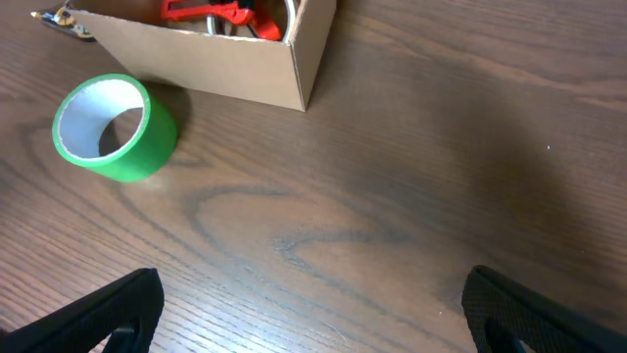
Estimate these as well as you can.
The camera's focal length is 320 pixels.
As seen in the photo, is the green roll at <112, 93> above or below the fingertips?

above

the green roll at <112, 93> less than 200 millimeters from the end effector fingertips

no

